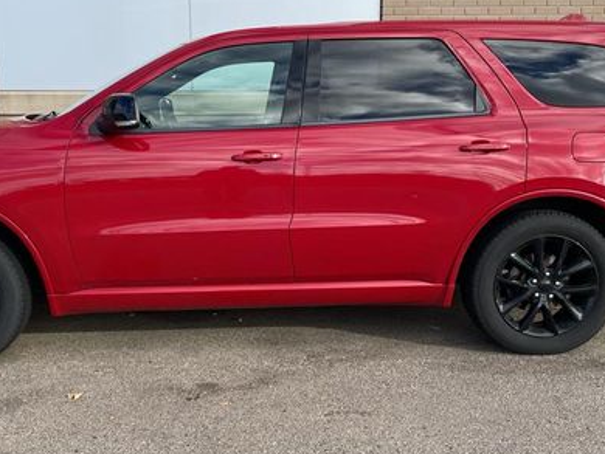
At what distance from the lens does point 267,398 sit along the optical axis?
12.2ft

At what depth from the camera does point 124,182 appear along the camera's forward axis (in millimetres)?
3890

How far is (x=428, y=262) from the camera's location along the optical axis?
418 cm

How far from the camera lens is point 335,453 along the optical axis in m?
3.15

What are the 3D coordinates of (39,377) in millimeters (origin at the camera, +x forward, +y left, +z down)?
(3981, 1411, 807)

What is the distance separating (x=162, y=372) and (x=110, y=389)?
12.7 inches

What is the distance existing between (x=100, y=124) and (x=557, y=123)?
2.43 meters

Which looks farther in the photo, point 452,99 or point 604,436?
point 452,99

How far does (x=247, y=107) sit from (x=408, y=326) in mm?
1780

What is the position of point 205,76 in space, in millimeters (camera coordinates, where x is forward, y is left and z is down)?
(4167, 534, -825)

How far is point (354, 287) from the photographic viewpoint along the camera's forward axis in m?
4.18

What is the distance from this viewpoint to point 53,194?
3.87 meters

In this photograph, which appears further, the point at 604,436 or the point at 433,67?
the point at 433,67

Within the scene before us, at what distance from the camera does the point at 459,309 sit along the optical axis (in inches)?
208

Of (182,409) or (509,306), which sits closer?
(182,409)

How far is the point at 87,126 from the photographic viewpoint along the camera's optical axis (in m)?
3.94

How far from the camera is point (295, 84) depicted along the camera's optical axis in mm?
4133

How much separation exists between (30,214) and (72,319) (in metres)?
1.27

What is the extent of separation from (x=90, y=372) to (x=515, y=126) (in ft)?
8.70

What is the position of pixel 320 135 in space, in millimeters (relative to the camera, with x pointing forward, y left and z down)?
(4031, -93, -483)

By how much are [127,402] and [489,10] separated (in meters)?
5.91
